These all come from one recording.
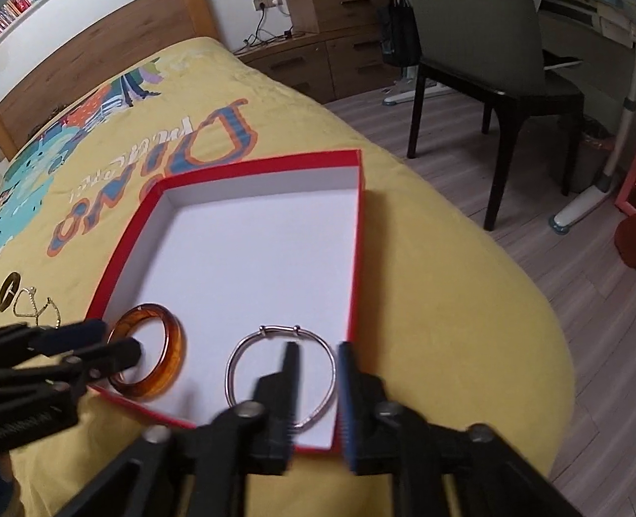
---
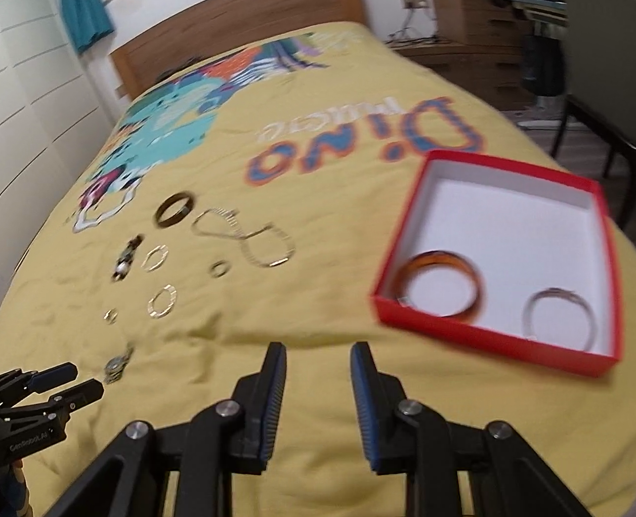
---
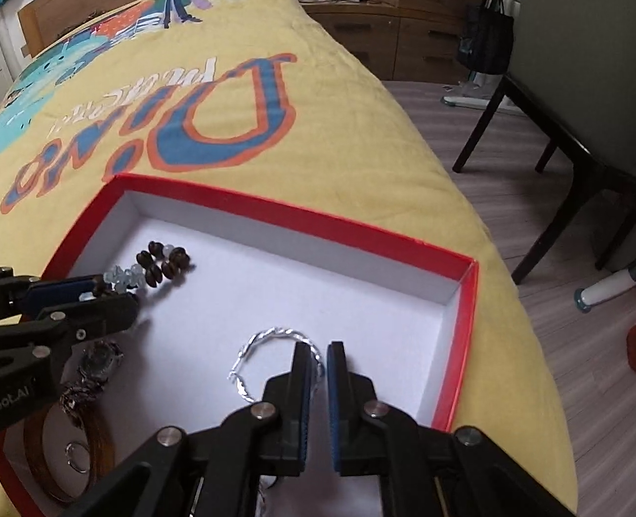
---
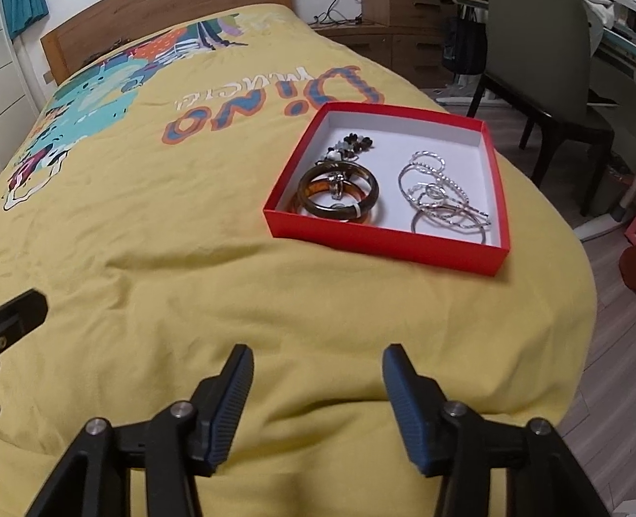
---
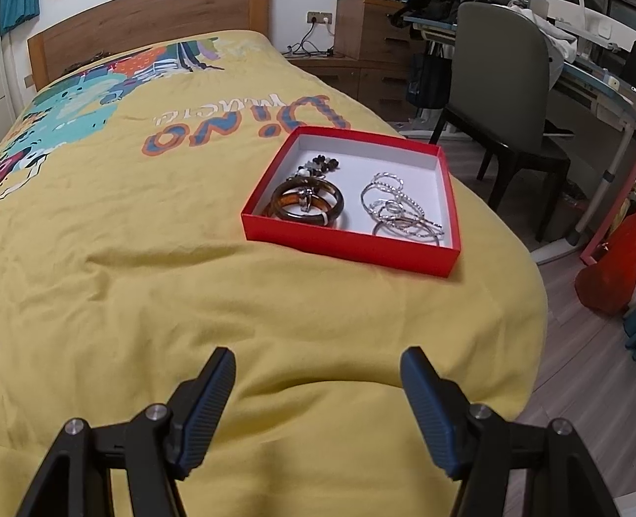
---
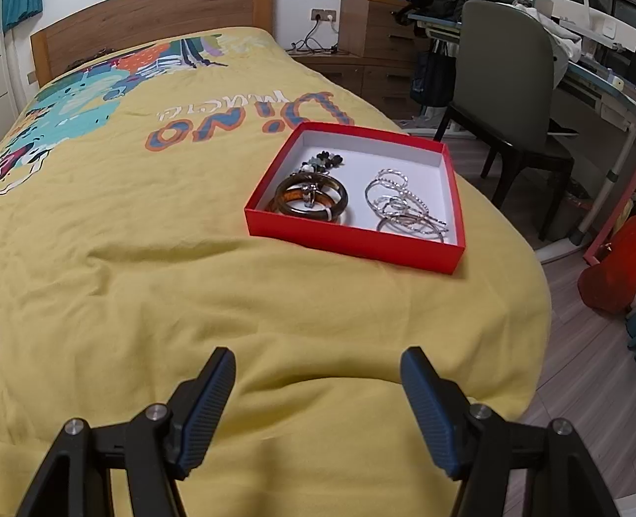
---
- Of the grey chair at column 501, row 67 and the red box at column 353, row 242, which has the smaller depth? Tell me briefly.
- Should be the red box.
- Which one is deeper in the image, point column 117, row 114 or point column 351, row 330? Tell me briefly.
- Point column 117, row 114, by depth.
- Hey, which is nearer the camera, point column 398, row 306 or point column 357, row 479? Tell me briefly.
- That's point column 357, row 479.
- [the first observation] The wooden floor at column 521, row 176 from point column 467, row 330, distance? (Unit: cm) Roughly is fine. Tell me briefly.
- Around 107 cm, point to point.
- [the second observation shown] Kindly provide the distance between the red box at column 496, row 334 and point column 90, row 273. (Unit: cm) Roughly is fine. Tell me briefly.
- It comes to 55 cm.
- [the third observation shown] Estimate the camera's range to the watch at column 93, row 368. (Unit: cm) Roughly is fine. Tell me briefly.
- Roughly 12 cm.
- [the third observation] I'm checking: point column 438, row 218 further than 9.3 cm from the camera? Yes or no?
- yes
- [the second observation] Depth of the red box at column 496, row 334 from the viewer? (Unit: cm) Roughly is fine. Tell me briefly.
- It's roughly 17 cm from the lens.
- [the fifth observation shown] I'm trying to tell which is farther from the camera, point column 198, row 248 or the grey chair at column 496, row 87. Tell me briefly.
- The grey chair at column 496, row 87 is further.
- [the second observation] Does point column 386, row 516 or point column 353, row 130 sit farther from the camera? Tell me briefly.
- Point column 353, row 130 lies farther out.
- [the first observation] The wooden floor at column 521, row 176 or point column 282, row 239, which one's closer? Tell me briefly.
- Going with point column 282, row 239.
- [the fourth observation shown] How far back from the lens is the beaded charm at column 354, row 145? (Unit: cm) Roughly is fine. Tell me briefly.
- Its depth is about 34 cm.
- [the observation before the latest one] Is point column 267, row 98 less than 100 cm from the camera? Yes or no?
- yes
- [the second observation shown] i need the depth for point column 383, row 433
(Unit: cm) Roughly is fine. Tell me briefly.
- Estimated at 7 cm.
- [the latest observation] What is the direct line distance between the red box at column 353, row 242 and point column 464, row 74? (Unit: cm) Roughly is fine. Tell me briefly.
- My estimate is 98 cm.
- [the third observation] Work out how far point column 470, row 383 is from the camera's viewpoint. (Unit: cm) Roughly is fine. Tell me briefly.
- Roughly 12 cm.
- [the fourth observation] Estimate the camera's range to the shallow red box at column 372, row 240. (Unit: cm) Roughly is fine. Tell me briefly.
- Estimated at 23 cm.
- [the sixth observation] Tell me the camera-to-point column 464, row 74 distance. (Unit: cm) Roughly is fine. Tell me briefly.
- Approximately 83 cm.
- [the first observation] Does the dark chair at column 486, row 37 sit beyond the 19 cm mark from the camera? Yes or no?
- yes
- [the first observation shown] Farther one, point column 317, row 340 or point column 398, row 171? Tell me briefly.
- point column 398, row 171
